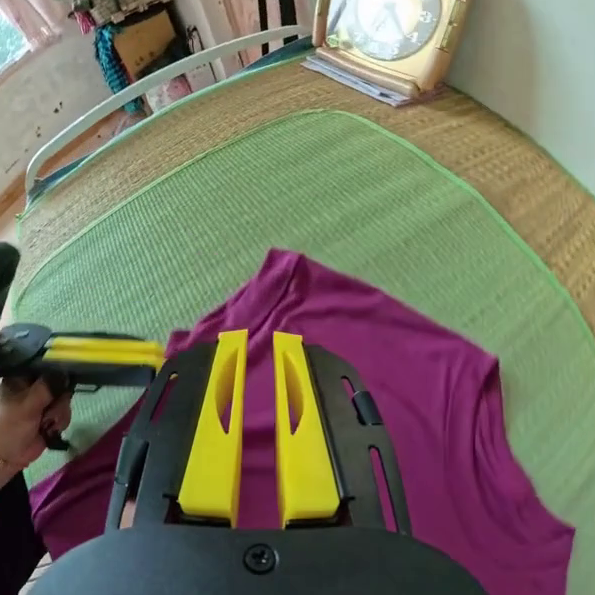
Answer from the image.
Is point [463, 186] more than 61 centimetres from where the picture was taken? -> no
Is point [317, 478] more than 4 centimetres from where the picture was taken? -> yes
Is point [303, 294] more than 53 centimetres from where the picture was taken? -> no
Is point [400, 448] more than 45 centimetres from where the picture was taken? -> no
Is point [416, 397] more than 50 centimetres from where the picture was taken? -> no
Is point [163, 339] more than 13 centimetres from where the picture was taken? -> yes
